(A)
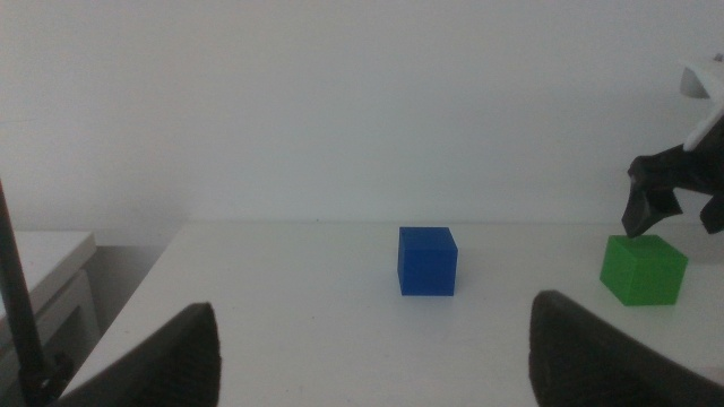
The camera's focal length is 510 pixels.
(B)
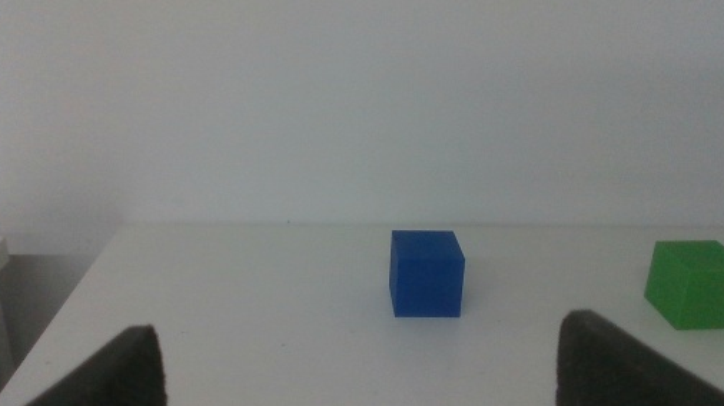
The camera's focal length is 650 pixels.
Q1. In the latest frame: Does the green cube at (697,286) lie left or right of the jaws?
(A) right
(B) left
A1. A

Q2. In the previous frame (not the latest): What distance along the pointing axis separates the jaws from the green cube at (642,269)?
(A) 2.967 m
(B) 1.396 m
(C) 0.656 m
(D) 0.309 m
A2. D

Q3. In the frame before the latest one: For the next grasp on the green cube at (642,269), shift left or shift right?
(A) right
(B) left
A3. A

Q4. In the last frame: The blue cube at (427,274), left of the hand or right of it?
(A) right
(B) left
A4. A

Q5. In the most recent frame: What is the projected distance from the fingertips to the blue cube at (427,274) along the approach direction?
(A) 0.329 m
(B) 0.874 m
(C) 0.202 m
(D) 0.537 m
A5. A

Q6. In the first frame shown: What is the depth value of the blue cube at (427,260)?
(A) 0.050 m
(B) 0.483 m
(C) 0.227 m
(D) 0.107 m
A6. B

